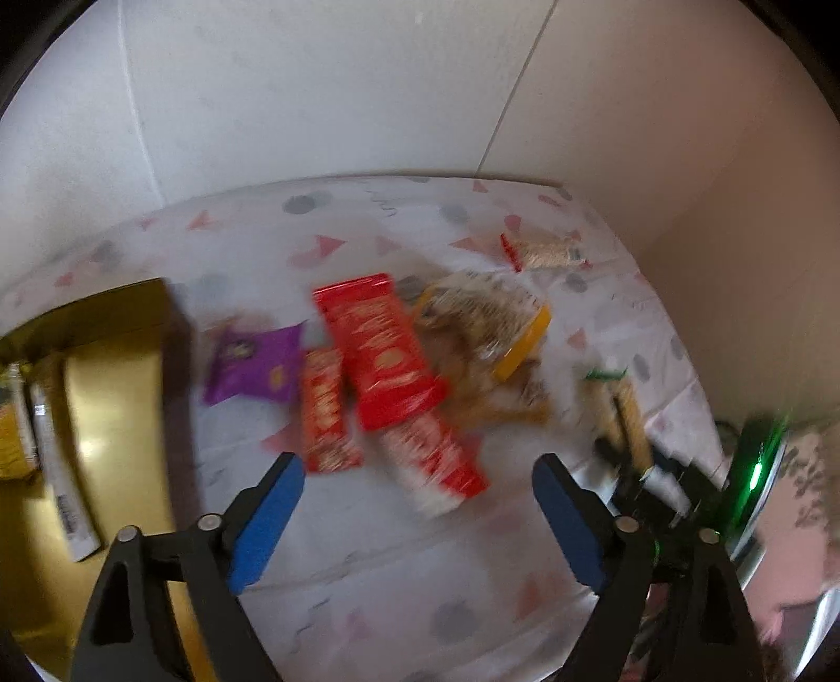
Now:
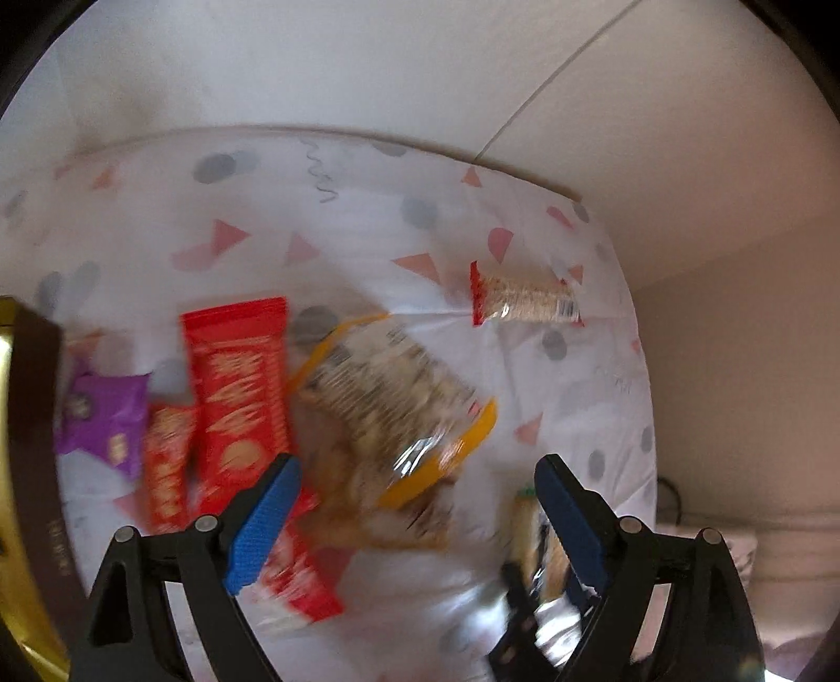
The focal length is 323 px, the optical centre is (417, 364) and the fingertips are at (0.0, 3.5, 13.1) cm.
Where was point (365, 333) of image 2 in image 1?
[451, 278]
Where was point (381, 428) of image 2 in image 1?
[484, 317]
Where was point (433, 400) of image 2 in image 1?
[509, 300]
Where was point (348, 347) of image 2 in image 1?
[444, 286]
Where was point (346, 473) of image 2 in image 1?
[464, 366]
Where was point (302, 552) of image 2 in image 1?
[447, 431]
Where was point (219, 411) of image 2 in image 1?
[364, 337]
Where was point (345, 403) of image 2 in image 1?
[455, 310]
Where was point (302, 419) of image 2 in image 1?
[422, 342]
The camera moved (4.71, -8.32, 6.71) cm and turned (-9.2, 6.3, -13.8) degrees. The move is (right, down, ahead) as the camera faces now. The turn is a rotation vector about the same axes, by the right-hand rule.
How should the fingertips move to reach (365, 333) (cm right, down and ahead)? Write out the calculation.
Match in image 1: (451, 278)
Lens distortion: small
Without the rotation = (451, 278) rotated by (9.2, -6.3, 13.8) degrees = (443, 228)
Shift in y = 228 − 333 = -105 px
Pixels from centre = 228 − 364 = -136 px
Depth = (focal length × move down − pixels from centre × move ahead) / shift = (323 × (-8.32) − (-136) × 6.71) / (-105) = (-2687.36 − (-912.56)) / (-105) = -1774.8 / (-105) = 16.9 cm
Right of the camera = (x − centre x) × depth / focal length = (365 − 417) × 16.9 / 323 = -2.7 cm
Down from the camera = (y − centre y) × depth / focal length = (333 − 364) × 16.9 / 323 = -1.6 cm
From the fingertips = (right, down, depth) − fingertips = (-2.7, -1.6, 16.9) − (0.0, 3.5, 13.1) = (-2.7, -5.1, 3.8) cm
Between the fingers? no
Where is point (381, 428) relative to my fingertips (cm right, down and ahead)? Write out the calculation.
Match in image 1: (484, 317)
Lens distortion: small
Without the rotation = (484, 317) rotated by (9.2, -6.3, 13.8) degrees = (465, 278)
Shift in y = 278 − 428 = -150 px
Pixels from centre = 278 − 364 = -86 px
Depth = (focal length × move down − pixels from centre × move ahead) / shift = (323 × (-8.32) − (-86) × 6.71) / (-150) = (-2687.36 − (-577.06)) / (-150) = -2110.3 / (-150) = 14.1 cm
Right of the camera = (x − centre x) × depth / focal length = (381 − 417) × 14.1 / 323 = -1.6 cm
Down from the camera = (y − centre y) × depth / focal length = (428 − 364) × 14.1 / 323 = 2.8 cm
From the fingertips = (right, down, depth) − fingertips = (-1.6, 2.8, 14.1) − (0.0, 3.5, 13.1) = (-1.6, -0.7, 1.0) cm
Between the fingers? maybe
